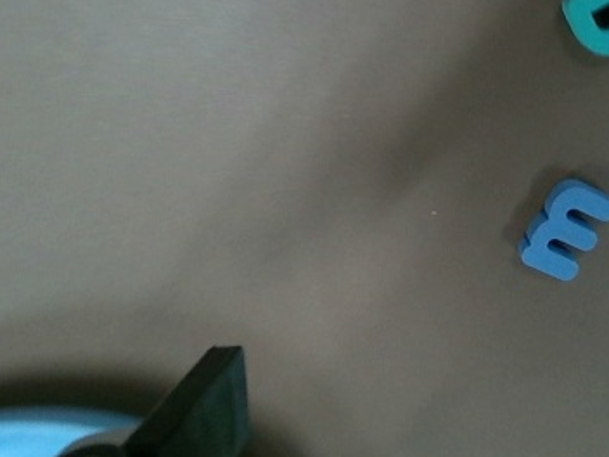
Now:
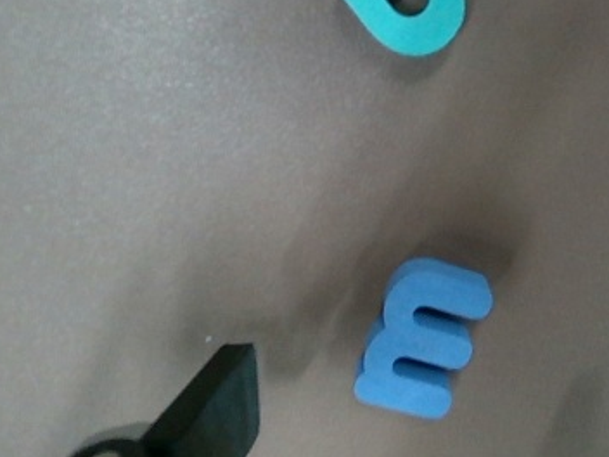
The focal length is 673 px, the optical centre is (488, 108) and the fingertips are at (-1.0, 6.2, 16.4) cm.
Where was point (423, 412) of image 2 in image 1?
[559, 275]
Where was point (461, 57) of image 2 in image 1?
out of view
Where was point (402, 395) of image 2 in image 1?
[549, 263]
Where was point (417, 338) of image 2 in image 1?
[566, 228]
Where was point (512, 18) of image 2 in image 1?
out of view
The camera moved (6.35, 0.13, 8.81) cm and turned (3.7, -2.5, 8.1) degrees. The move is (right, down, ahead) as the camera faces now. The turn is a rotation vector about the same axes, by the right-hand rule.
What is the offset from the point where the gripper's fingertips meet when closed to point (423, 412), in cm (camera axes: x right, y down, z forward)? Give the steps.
Same point in image 1: (559, 275)
Lens distortion: small
Corrected for the turn = (559, 275) rotated by (-3.7, 2.5, -8.1) degrees = (617, 309)
Parallax in x = 617 - 423 = 194 px
Pixels from centre = 617 - 488 = 129 px
Depth = (focal length × move right - pixels from centre × move ahead) / parallax = (673 × 6.35 - 129 × 8.81) / 194 = (4273.55 - 1136.49) / 194 = 3137.06 / 194 = 16.2 cm
Right of the camera = (x - centre x) × depth / focal length = (423 - 488) × 16.2 / 673 = -1.6 cm
Down from the camera = (y - centre y) × depth / focal length = (412 - 108) × 16.2 / 673 = 7.3 cm
From the fingertips = (right, down, depth) - fingertips = (-1.6, 7.3, 16.2) - (-1.0, 6.2, 16.4) = (-0.6, 1.1, -0.2) cm
Between the fingers? maybe
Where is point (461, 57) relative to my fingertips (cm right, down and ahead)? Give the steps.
Same point in image 1: out of view, so can't triangulate
Estimated depth ≈ 15.1 cm
Right of the camera = (x - centre x) × depth / focal length = (461 - 488) × 15.1 / 673 = -0.6 cm
Down from the camera = (y - centre y) × depth / focal length = (57 - 108) × 15.1 / 673 = -1.1 cm
From the fingertips = (right, down, depth) - fingertips = (-0.6, -1.1, 15.1) - (-1.0, 6.2, 16.4) = (0.4, -7.3, -1.3) cm
Between the fingers? no
